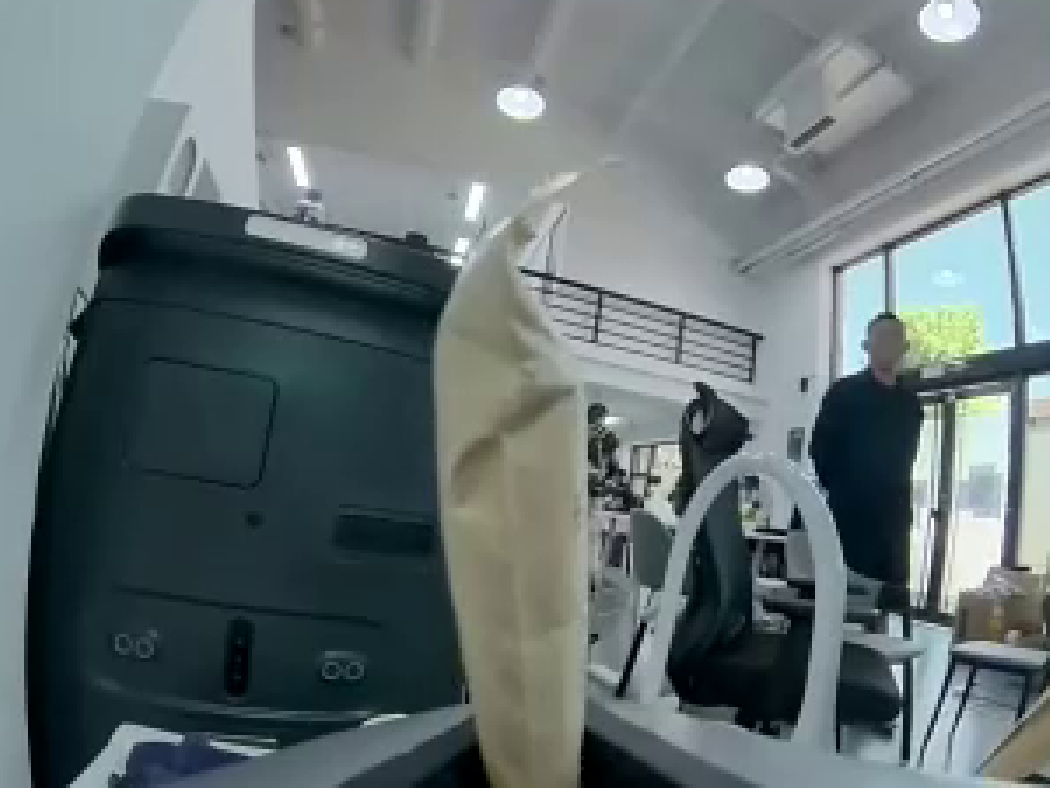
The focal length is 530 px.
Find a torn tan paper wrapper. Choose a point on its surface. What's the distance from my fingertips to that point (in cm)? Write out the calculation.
Where the fingertips would meet: pixel (573, 694), depth ~ 11.0 cm
Torn tan paper wrapper: pixel (509, 394), depth ~ 7.6 cm
Forward = object depth - fingertip depth = 7.6 - 11.0 = -3.4 cm
Right of the fingertips ~ -1.2 cm
Down from the fingertips ~ -6.2 cm
Total distance = sqrt(forward**2 + right**2 + down**2) = sqrt((-3.4)**2 + (-1.2)**2 + (-6.2)**2) = 7.2 cm
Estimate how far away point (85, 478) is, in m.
0.465
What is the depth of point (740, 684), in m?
1.135
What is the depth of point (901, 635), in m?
1.673
